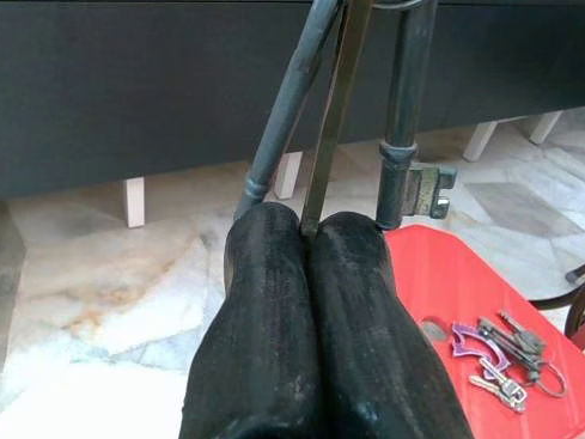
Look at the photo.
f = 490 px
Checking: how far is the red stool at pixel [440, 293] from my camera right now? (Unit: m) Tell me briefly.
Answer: I'd estimate 0.502 meters.
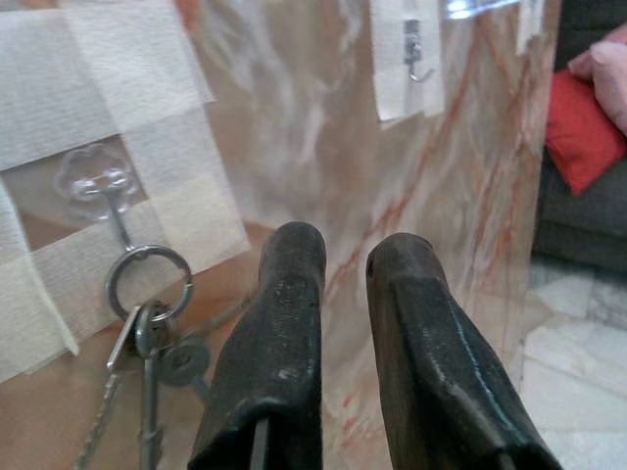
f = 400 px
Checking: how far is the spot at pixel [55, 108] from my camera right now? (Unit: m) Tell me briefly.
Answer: I'd estimate 0.112 meters.
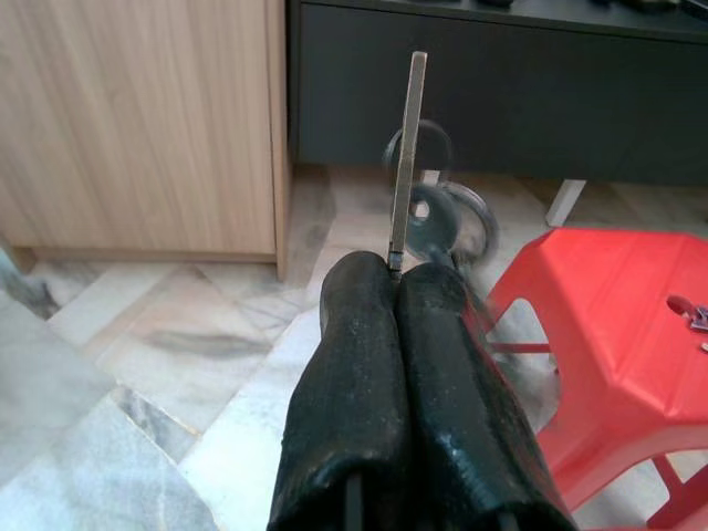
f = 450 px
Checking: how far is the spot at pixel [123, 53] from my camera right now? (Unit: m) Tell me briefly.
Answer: I'd estimate 0.651 meters.
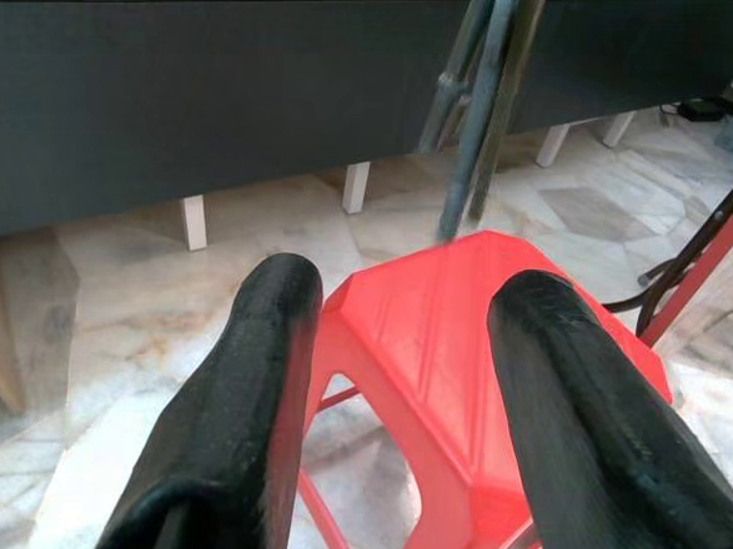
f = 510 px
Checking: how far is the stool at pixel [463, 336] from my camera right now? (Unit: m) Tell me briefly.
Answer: I'd estimate 0.464 meters.
